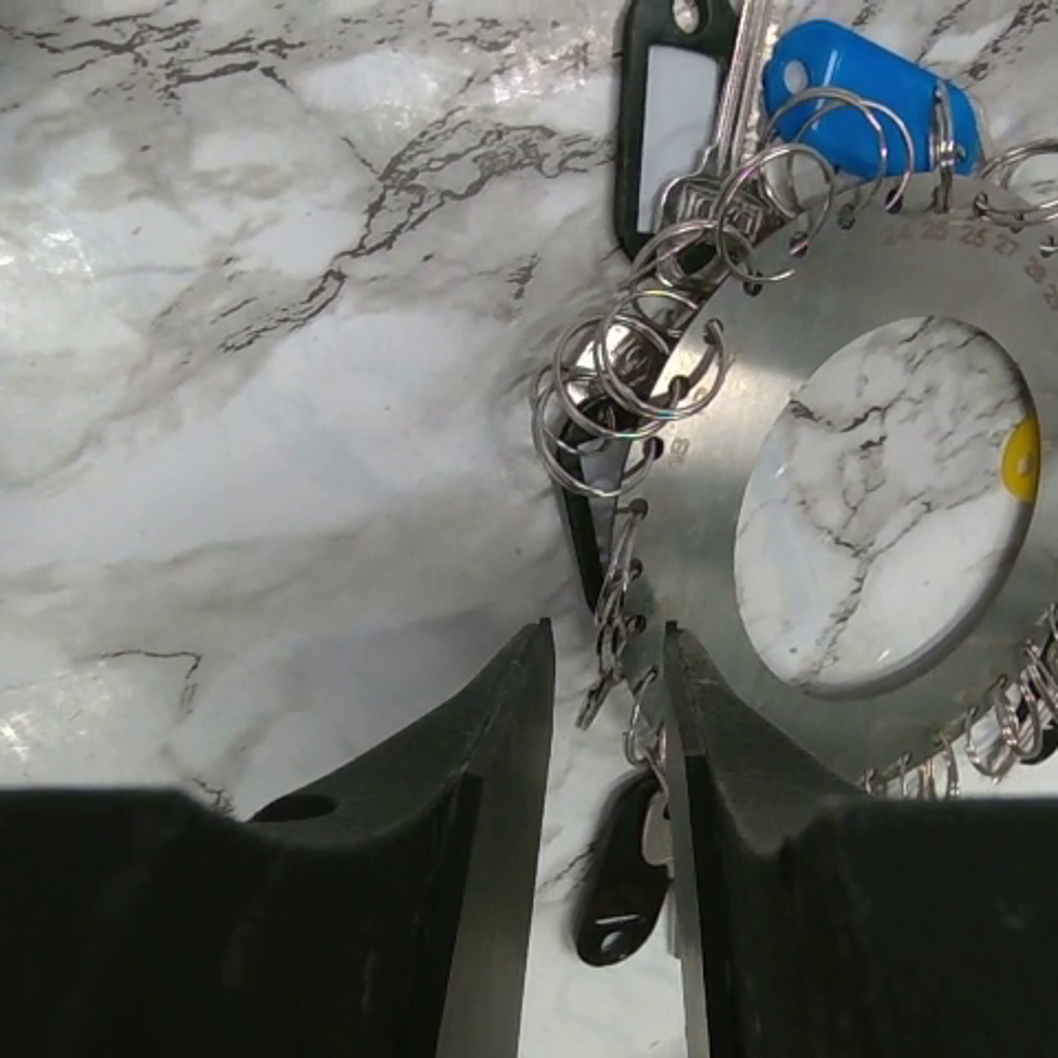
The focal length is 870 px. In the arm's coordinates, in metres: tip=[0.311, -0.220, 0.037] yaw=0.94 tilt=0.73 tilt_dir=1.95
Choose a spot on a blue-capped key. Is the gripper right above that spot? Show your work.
Blue-capped key: pixel (823, 54)
Where the gripper would land: (565, 609)
Error right in the image ≈ 0.049 m
Error up in the image ≈ 0.100 m
Image right, in the arm's axes = (cos(yaw), sin(yaw)) = (cos(0.94), sin(0.94)) = (0.590, 0.808)
Image up, in the arm's axes = (-sin(yaw), cos(yaw)) = (-0.808, 0.590)
Move = error right * image right + error up * image up = 0.049 * (0.590, 0.808) + 0.100 * (-0.808, 0.590) = (-0.052, 0.099) m
Target = tip + move = (0.311, -0.220) + (-0.052, 0.099) = (0.259, -0.121) m
Distance to move = sqrt((-0.052)^2 + 0.099^2) = 0.112 m
Lined up (within 0.02 m)? 0.112 >= 0.02, so no
